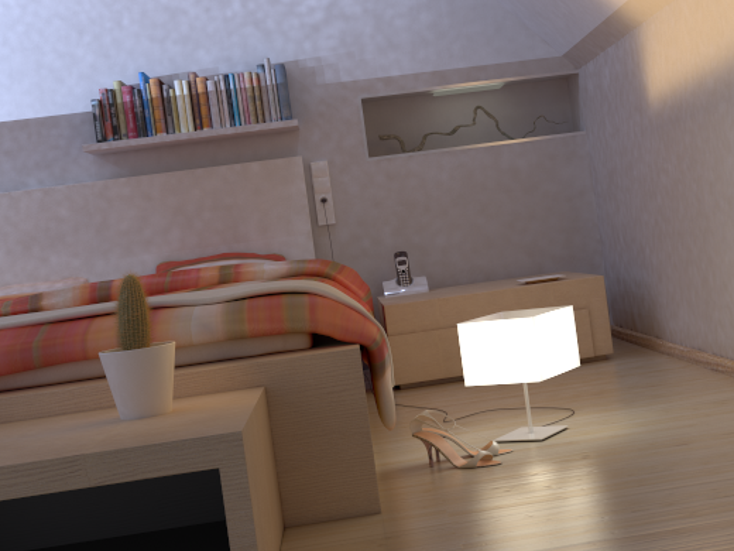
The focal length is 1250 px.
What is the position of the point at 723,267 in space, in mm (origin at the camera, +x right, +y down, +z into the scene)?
(1134, -24, 3909)

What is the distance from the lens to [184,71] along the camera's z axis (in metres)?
5.67

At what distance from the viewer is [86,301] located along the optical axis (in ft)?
15.0

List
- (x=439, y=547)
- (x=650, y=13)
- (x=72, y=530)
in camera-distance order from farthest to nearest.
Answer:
(x=650, y=13), (x=72, y=530), (x=439, y=547)

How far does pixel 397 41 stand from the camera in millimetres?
5689

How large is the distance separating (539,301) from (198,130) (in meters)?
1.73

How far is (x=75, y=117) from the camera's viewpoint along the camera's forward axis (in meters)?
5.67

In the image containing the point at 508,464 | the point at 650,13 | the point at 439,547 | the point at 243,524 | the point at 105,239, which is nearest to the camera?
the point at 243,524

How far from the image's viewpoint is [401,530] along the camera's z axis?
2510 mm

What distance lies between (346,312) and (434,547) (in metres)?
0.65

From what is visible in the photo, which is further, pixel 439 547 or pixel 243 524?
pixel 439 547

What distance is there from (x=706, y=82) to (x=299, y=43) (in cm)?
234

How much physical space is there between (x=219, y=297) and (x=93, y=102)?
2.79 m

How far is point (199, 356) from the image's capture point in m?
2.81

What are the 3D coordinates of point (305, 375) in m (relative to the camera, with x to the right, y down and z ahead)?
(-0.13, 0.21, 2.68)

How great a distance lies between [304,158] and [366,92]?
1.35 feet

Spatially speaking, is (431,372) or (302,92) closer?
(431,372)

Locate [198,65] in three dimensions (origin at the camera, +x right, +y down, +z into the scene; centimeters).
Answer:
(-75, -94, 568)

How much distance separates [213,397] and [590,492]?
0.80 meters

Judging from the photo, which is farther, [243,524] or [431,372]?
[431,372]

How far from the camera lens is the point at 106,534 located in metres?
2.59

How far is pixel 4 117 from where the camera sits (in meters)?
5.66

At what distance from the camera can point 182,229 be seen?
5.59 m
